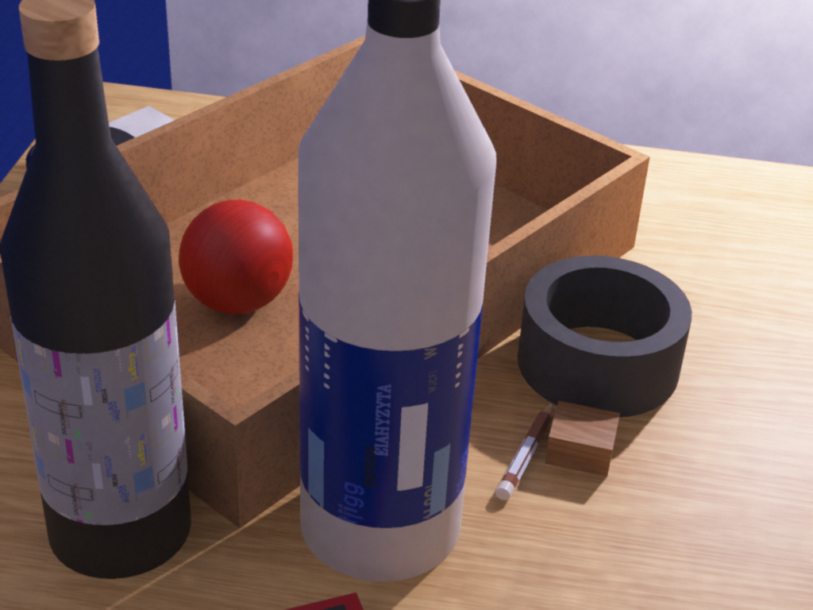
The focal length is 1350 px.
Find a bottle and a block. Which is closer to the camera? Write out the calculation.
Bottle: at (391, 300), depth ≈ 59.2 cm
Block: at (582, 438), depth ≈ 76.5 cm
Compare the depths: 59.2 < 76.5
Closer to the camera: bottle
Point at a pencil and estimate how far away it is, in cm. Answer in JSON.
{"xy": [524, 454], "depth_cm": 77.1}
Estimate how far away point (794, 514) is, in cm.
75.4
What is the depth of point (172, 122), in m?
0.924
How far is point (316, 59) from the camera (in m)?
1.009
